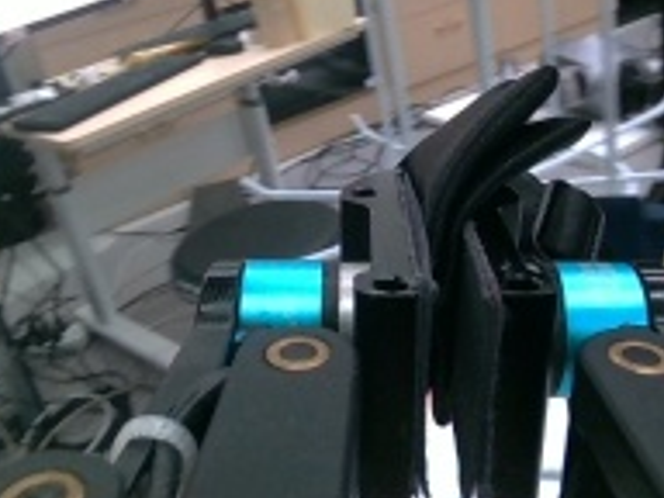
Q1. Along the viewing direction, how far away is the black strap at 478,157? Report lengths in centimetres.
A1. approx. 10.7 centimetres

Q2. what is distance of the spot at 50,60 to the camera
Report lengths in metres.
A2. approx. 2.281 metres

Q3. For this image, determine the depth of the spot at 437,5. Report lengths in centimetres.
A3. approx. 290.6 centimetres

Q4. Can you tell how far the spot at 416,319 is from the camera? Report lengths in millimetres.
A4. approx. 85 millimetres

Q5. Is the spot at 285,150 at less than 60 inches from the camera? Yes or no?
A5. no

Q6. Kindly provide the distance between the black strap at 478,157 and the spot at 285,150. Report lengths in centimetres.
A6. approx. 270.8 centimetres

